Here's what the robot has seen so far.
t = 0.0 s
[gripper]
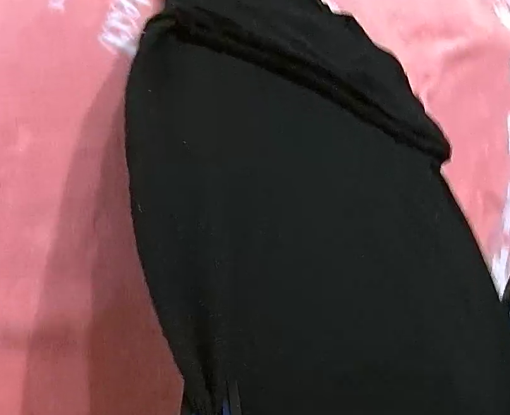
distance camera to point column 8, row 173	7.9 inches
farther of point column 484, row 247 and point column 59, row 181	point column 484, row 247
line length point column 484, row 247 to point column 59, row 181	27.2 inches
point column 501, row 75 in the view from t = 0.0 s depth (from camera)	26.0 inches
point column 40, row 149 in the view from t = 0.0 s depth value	8.5 inches
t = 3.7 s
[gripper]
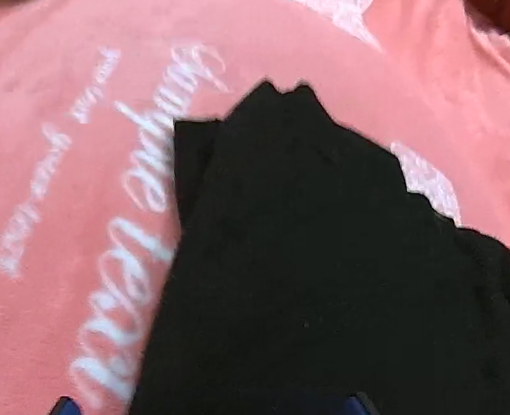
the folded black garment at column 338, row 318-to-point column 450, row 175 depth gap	8.3 inches
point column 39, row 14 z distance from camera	11.5 inches
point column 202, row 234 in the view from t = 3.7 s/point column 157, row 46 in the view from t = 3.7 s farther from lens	point column 157, row 46 in the view from t = 3.7 s
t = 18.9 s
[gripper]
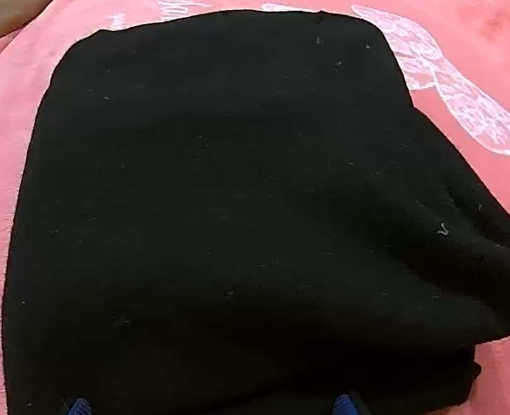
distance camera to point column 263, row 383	4.2 inches
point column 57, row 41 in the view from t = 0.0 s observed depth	9.9 inches
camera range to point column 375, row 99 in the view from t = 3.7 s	15.8 inches
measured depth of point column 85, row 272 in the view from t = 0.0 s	8.0 inches
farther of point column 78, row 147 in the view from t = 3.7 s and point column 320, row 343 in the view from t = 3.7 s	point column 78, row 147 in the view from t = 3.7 s
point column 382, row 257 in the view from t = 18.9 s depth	4.4 inches
